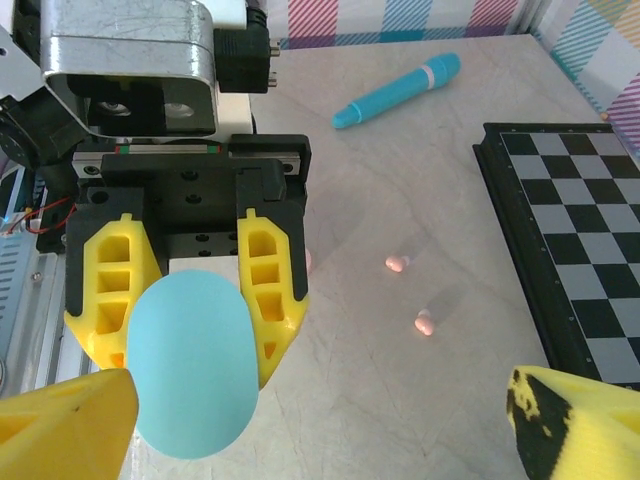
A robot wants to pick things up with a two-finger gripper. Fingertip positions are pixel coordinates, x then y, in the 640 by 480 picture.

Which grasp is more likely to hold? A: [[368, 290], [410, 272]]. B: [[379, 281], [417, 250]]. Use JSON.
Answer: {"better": "B", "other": "slips"}

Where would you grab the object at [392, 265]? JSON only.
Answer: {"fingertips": [[394, 252], [399, 280]]}

